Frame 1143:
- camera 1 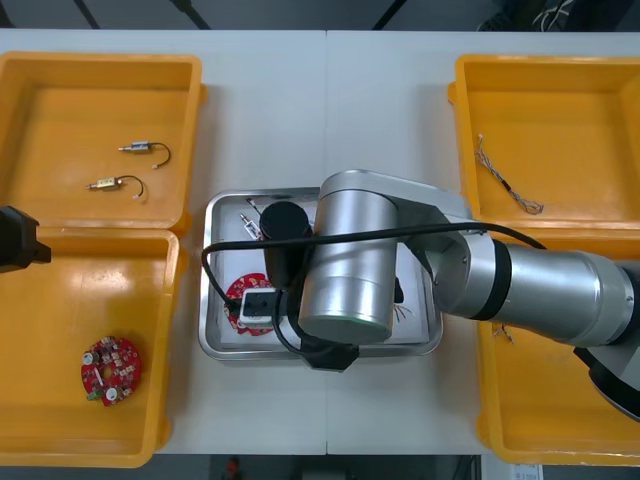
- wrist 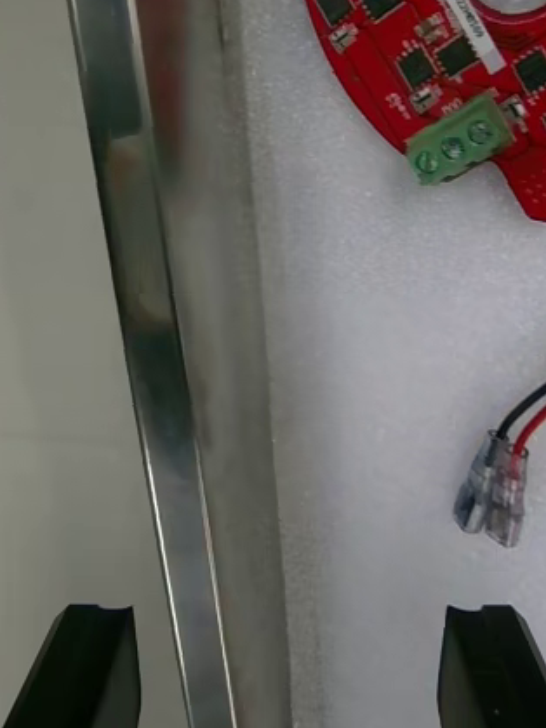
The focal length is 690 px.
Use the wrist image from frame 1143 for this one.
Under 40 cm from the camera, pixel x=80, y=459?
yes
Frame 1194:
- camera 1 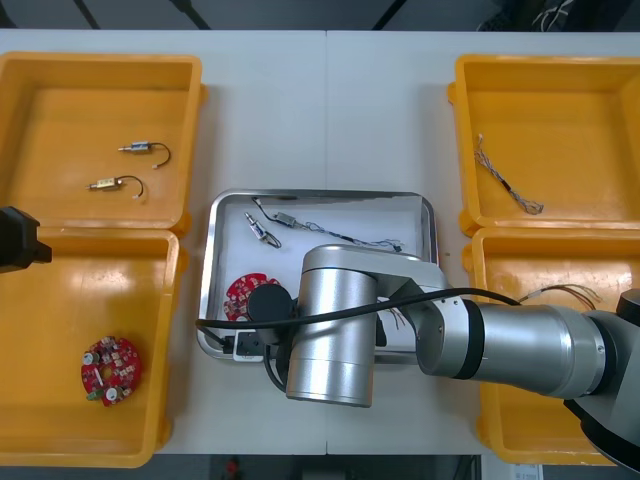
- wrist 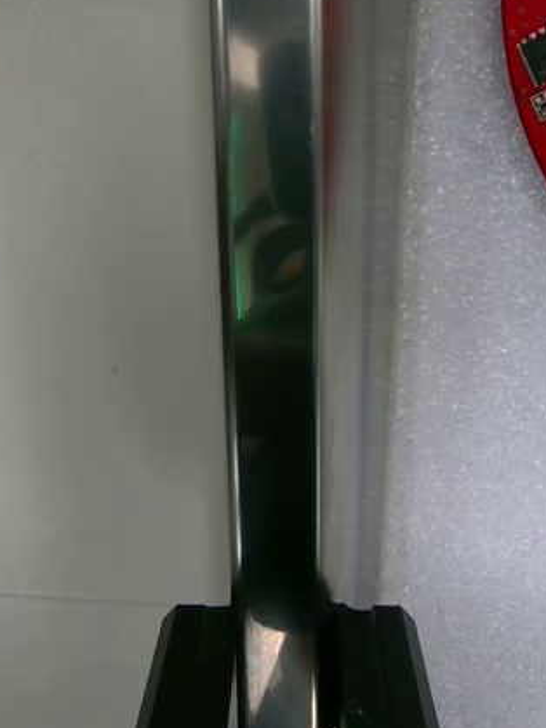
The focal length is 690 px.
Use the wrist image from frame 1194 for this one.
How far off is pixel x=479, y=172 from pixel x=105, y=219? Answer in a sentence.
Measured in 3D, the distance from pixel x=105, y=219 to pixel x=479, y=172 is 5.6 cm.
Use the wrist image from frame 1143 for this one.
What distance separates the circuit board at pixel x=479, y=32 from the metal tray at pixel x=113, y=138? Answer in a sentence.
The 3D distance between the circuit board at pixel x=479, y=32 and the metal tray at pixel x=113, y=138 comes to 6.4 cm.
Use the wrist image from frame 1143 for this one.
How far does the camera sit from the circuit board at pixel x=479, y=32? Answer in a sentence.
Seen from the camera, the circuit board at pixel x=479, y=32 lies at a depth of 11.1 cm.
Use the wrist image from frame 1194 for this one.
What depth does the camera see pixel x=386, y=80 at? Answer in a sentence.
The depth of pixel x=386, y=80 is 9.0 cm.
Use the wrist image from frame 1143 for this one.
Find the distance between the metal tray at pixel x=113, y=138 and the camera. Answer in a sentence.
Judging by eye, the metal tray at pixel x=113, y=138 is 10.9 cm from the camera.
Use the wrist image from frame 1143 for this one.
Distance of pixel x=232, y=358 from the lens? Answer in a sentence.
Pixel x=232, y=358 appears at a camera distance of 13.7 cm.
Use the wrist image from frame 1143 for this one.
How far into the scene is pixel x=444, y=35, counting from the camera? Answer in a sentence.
The range from the camera to pixel x=444, y=35 is 11.3 cm.
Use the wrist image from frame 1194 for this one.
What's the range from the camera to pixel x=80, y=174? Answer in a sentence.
From the lens, pixel x=80, y=174 is about 10.2 cm away.
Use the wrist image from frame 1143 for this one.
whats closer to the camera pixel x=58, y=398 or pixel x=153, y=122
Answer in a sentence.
Checking pixel x=58, y=398 against pixel x=153, y=122, the one with less depth is pixel x=153, y=122.
